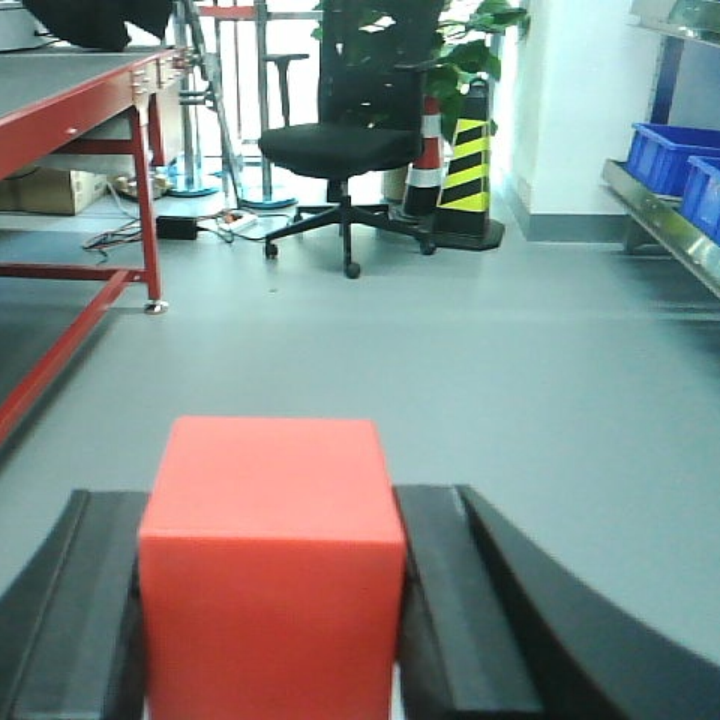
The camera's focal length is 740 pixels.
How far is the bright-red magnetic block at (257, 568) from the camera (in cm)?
8.8
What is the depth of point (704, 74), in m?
2.51
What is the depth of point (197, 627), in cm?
9.2
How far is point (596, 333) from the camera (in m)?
2.20
